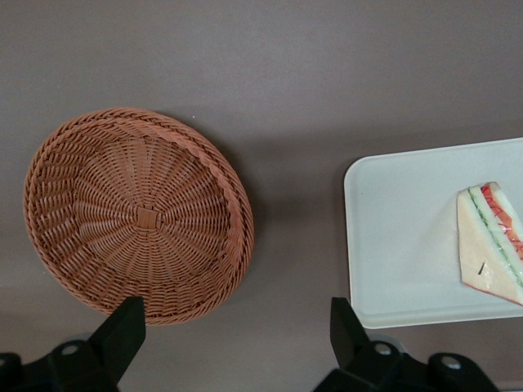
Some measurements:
(1) the basket broader than 100 mm
Reply YES or NO.
Solution: YES
